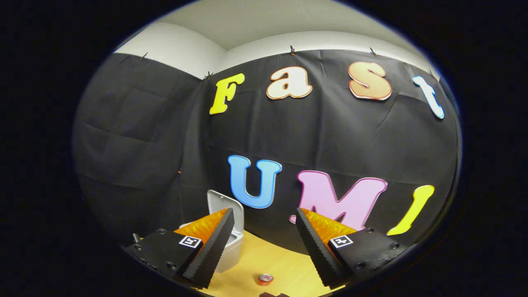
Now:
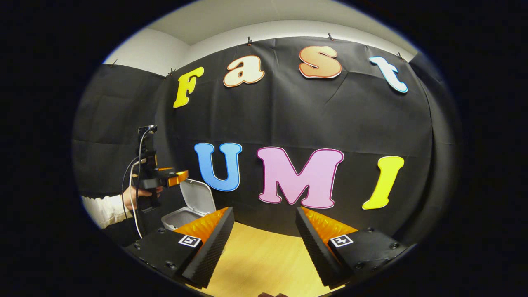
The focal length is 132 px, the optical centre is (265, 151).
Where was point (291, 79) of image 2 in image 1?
[341, 98]
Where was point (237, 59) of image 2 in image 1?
[281, 69]
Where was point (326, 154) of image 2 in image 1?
[370, 183]
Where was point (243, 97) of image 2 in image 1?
[288, 112]
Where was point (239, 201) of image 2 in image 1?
[266, 219]
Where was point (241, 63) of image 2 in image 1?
[286, 74]
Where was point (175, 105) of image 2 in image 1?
[211, 111]
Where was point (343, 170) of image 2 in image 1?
[383, 200]
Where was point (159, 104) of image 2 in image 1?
[195, 108]
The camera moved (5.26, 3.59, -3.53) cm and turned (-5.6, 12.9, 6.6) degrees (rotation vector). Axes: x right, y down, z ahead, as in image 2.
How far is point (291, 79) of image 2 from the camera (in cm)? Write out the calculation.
In image 1: (341, 98)
Lens distortion: too large to triangulate
Depth ≈ 42.6 cm
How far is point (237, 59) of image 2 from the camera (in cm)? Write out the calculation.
In image 1: (281, 69)
Lens distortion: too large to triangulate
Depth ≈ 49.1 cm
